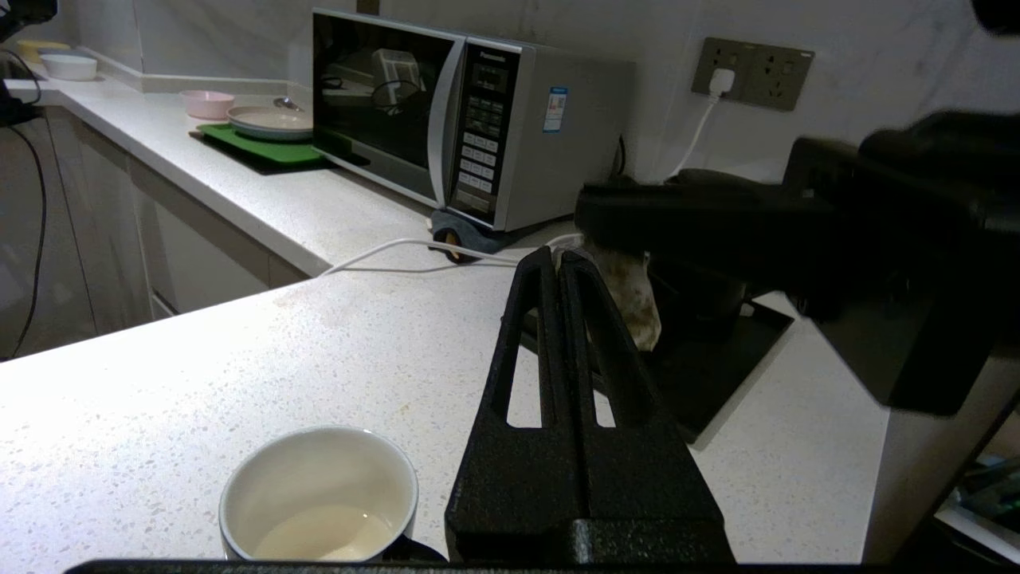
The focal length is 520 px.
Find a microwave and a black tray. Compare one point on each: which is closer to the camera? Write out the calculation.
Microwave: at (446, 135), depth ~ 75.5 cm
Black tray: at (716, 390), depth ~ 54.2 cm
Compare the depths: 54.2 < 75.5
Closer: black tray
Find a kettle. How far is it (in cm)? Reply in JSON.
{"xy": [706, 300], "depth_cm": 63.0}
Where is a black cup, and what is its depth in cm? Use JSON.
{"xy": [318, 494], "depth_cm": 29.9}
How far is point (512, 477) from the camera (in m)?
0.074
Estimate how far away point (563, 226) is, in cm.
91.1
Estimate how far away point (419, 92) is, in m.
0.787
